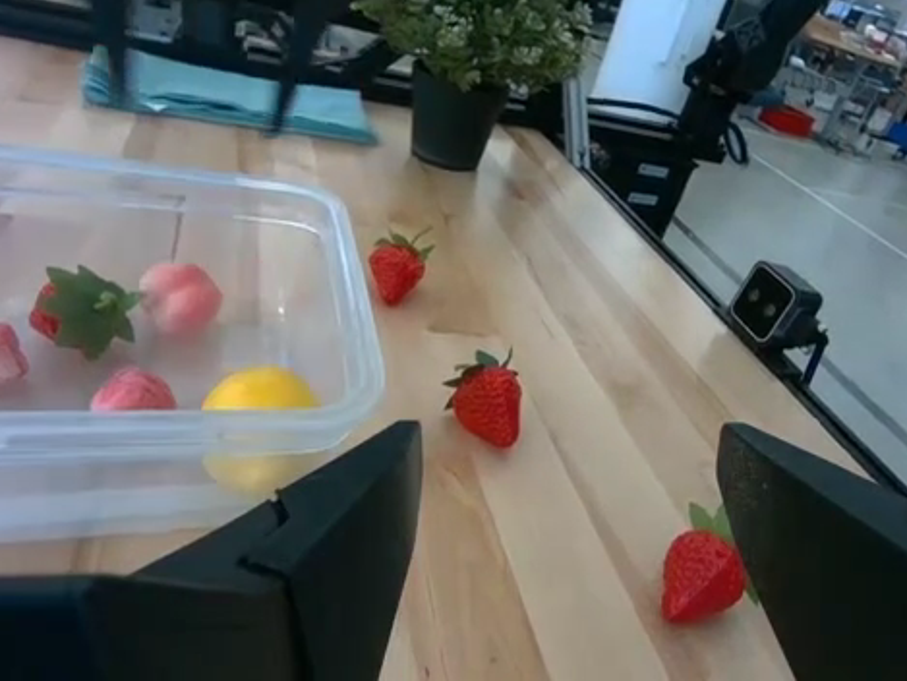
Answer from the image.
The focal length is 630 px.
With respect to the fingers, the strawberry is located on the left.
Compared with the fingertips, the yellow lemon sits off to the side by 0.103 m left.
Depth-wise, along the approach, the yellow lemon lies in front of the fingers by 0.108 m.
